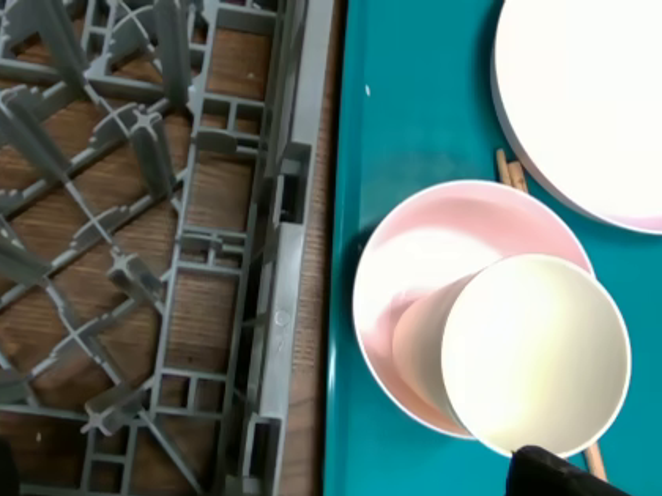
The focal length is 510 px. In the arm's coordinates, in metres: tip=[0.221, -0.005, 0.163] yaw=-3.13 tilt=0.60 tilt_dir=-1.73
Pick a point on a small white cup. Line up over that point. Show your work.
Small white cup: pixel (533, 355)
Going straight down, the gripper lands at: (223, 395)
Gap right in the image ≈ 0.128 m
Gap up in the image ≈ 0.023 m
Image right, in the arm's axes = (cos(yaw), sin(yaw)) = (cos(-3.13), sin(-3.13)) = (-1.000, -0.012)
Image up, in the arm's axes = (-sin(yaw), cos(yaw)) = (0.012, -1.000)
Move = gap right * image right + gap up * image up = 0.128 * (-1.000, -0.012) + 0.023 * (0.012, -1.000) = (-0.128, -0.025) m
Goal = tip + move = (0.221, -0.005) + (-0.128, -0.025) = (0.093, -0.030) m
Length of the move = sqrt((-0.128)^2 + (-0.025)^2) = 0.130 m
Already lined up (within 0.02 m)? 0.130 >= 0.02, so no
